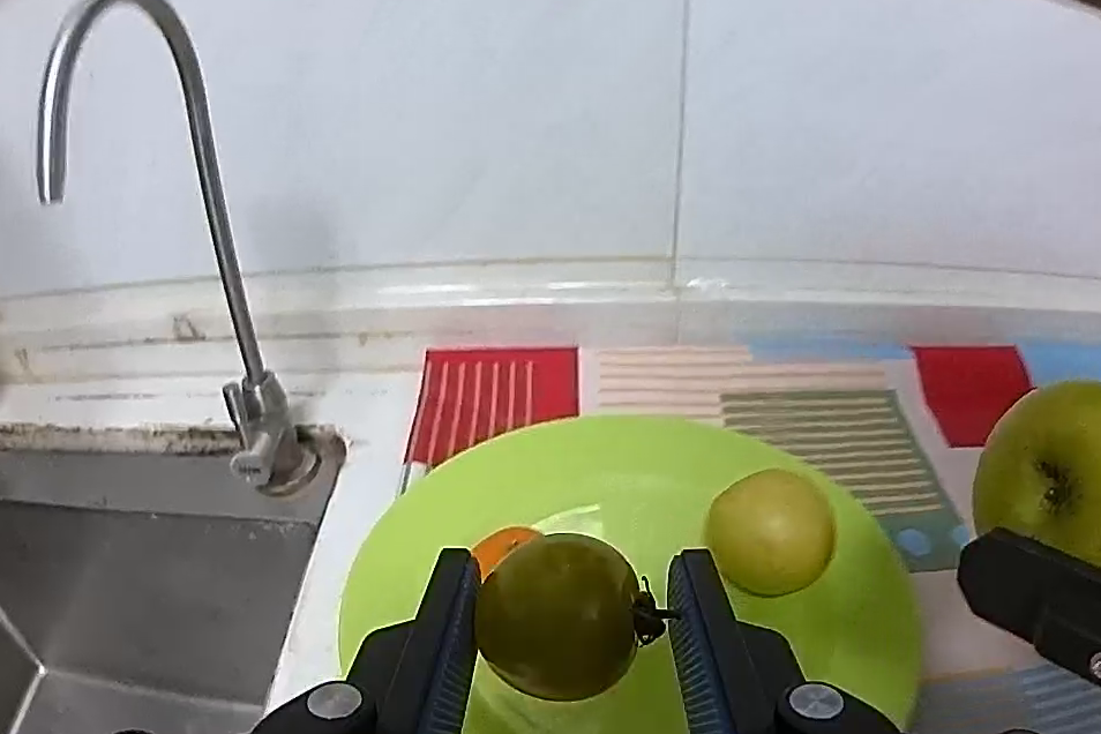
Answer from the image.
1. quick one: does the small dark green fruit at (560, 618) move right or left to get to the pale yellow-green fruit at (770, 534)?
right
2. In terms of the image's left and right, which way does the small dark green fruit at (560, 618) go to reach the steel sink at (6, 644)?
left
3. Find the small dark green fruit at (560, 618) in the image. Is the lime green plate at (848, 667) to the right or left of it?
right
